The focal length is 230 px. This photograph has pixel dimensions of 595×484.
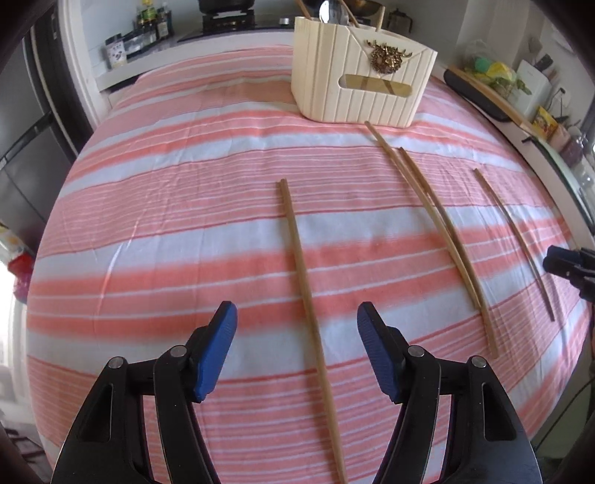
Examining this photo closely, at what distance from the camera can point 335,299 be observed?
0.470 feet

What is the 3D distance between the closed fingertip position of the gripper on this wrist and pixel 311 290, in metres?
0.019

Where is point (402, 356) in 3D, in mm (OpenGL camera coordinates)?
(39, -40, -70)

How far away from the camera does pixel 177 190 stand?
179 mm

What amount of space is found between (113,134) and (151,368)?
339mm

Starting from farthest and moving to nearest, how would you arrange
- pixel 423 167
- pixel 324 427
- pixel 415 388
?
pixel 423 167
pixel 324 427
pixel 415 388

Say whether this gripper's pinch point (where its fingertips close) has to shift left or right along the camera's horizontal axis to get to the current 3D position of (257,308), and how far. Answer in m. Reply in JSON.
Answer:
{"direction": "left", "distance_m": 0.023}

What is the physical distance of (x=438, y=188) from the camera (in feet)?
0.672

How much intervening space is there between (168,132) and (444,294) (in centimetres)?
32.9

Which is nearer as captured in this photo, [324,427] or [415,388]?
[415,388]

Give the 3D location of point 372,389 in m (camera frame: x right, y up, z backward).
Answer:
(0.047, -0.087, -0.115)

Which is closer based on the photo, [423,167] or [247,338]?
[247,338]

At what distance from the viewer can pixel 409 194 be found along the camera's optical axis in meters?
0.194

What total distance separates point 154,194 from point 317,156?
158 millimetres

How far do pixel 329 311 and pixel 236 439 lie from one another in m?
0.100

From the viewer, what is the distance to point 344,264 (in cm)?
15.6

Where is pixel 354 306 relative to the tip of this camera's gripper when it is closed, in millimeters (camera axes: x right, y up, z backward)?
(38, -4, -11)

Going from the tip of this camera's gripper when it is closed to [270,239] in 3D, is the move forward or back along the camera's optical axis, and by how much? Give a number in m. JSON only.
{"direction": "forward", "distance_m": 0.031}

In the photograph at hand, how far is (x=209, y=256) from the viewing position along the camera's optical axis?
0.499 ft

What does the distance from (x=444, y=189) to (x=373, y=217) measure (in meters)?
0.109

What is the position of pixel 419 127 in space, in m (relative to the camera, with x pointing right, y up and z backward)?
(0.181, 0.174, -0.267)

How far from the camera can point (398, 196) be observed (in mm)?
192

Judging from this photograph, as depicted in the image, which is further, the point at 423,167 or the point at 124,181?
the point at 423,167

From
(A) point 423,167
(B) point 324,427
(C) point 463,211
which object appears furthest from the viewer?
(A) point 423,167

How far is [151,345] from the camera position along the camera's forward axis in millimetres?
117

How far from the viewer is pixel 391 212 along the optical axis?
182 mm

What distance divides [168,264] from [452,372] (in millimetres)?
175
